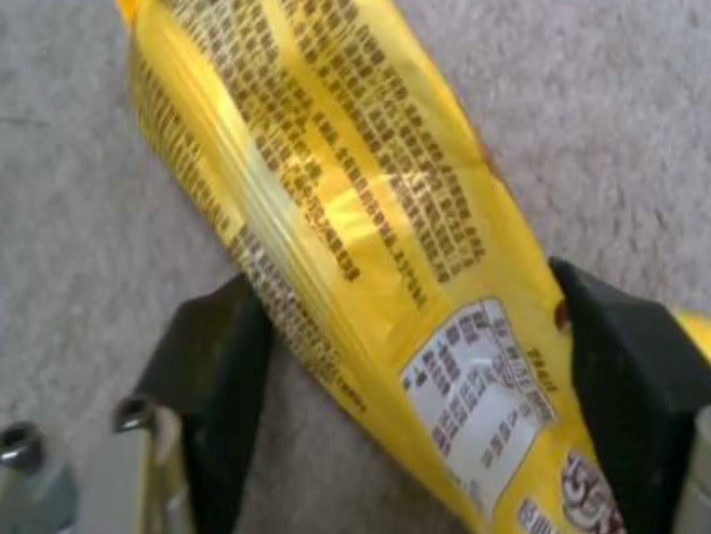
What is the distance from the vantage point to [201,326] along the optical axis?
4.10 inches

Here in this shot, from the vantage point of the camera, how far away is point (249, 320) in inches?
4.36

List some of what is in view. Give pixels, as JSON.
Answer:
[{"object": "yellow wrapper", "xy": [360, 183]}]

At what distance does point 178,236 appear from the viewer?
147mm

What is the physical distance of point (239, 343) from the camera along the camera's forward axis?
105mm

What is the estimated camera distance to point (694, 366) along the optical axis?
0.09 meters

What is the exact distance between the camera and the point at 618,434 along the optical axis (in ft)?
0.32

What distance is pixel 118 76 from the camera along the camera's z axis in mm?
152
